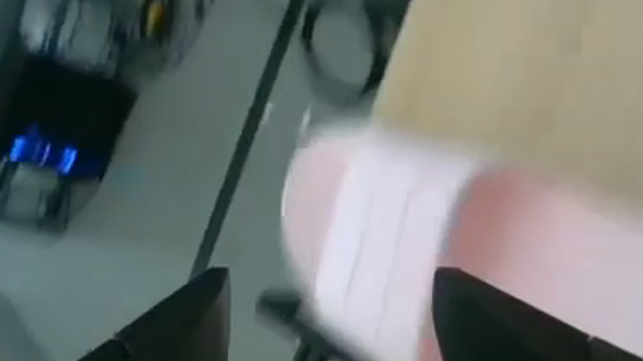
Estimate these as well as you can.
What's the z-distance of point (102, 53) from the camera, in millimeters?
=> Looks like 2481 mm.
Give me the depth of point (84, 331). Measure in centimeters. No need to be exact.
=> 226 cm.
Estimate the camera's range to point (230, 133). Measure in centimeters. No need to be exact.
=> 192 cm.
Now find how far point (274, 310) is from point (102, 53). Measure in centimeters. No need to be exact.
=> About 241 cm apart.
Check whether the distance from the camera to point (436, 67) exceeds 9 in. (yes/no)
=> yes
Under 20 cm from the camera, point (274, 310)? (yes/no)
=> no
